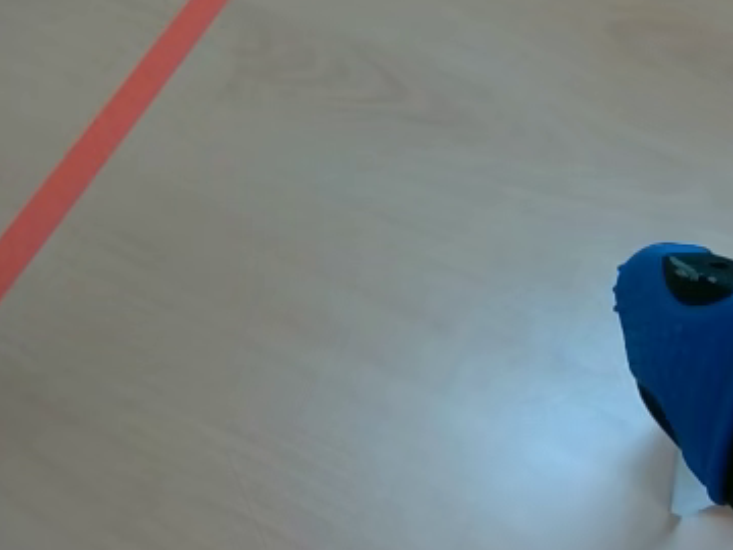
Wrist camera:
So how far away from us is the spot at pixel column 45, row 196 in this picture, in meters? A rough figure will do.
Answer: 0.39 meters
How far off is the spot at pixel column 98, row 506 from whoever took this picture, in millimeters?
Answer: 322 millimeters
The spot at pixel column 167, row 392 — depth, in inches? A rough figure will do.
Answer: 14 inches
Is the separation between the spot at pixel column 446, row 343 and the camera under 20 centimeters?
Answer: no
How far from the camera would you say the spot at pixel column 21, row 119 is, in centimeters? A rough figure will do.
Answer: 41 centimeters
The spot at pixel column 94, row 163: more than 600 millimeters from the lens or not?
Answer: no
